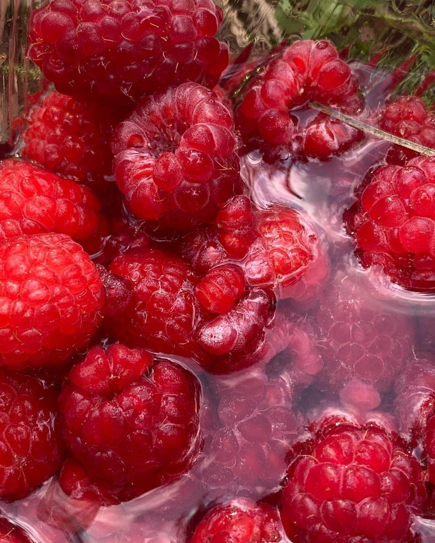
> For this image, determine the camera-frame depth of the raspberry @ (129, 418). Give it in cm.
I'd estimate 10.8 centimetres.
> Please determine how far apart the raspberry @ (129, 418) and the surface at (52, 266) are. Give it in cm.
Best guess: 2.2 centimetres.
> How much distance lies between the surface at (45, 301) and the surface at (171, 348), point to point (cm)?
Close to 2.2 centimetres.
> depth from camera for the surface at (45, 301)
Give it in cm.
Roughly 10.5 centimetres from the viewpoint.
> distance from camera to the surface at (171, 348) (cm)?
It's about 11.9 centimetres away.
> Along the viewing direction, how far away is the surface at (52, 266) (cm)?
Roughly 10.7 centimetres.
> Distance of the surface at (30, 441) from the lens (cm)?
Somewhere near 11.3 centimetres.
